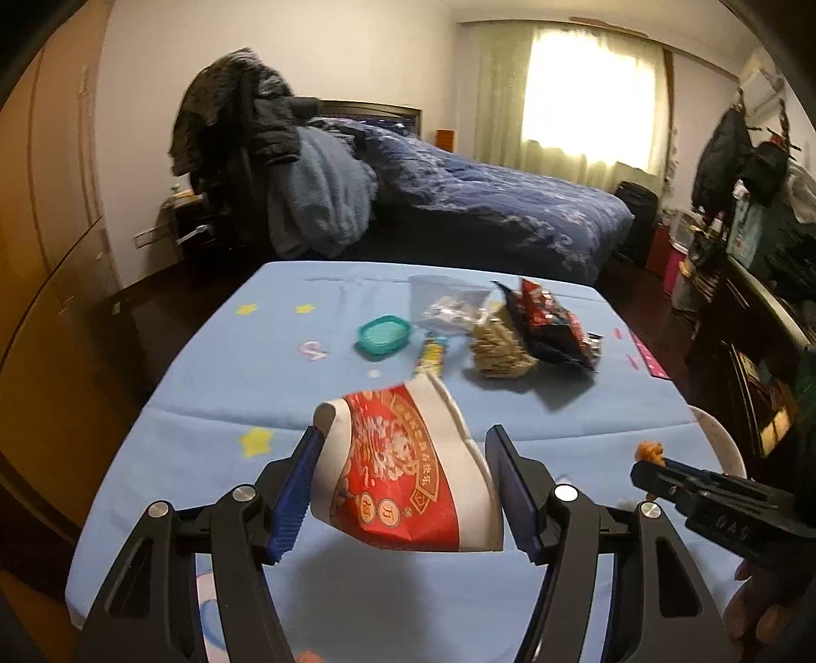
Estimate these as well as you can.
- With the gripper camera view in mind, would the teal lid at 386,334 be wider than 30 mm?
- yes
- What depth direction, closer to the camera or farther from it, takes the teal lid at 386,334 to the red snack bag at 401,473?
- closer
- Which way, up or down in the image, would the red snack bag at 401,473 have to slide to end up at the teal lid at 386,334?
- up
